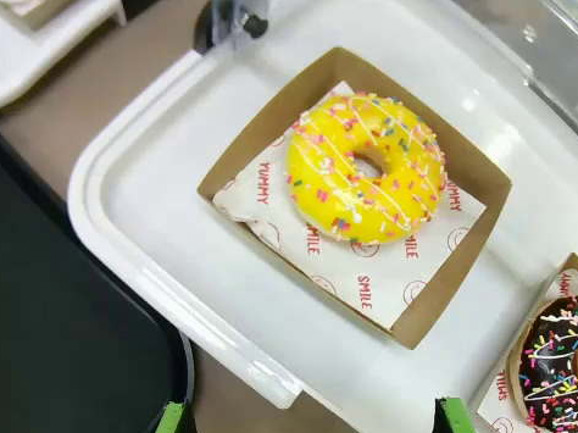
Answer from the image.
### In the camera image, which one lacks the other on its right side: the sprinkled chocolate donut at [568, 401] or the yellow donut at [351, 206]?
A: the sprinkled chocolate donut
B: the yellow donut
A

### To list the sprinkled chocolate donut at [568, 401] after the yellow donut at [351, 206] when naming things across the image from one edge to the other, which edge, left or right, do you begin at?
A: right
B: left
B

